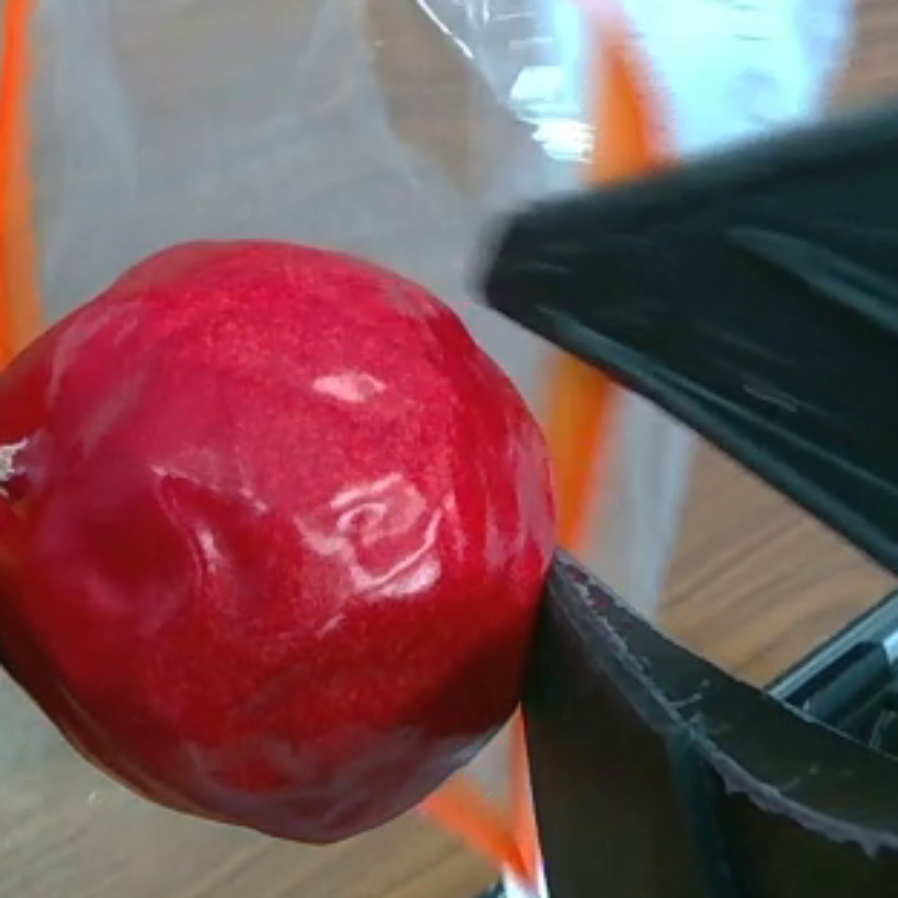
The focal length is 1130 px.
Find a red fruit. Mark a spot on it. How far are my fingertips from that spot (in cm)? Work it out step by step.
Where the fingertips would meet: pixel (258, 571), depth ~ 14.8 cm
Red fruit: pixel (254, 519), depth ~ 10.9 cm
Ahead = object depth - fingertip depth = 10.9 - 14.8 = -3.9 cm
Right of the fingertips ~ 0.2 cm
Down from the fingertips ~ -1.1 cm
Straight-line distance = sqrt(ahead**2 + right**2 + down**2) = sqrt((-3.9)**2 + 0.2**2 + (-1.1)**2) = 4.1 cm
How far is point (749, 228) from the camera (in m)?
0.134
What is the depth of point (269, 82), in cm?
32.5
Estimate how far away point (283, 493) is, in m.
0.110
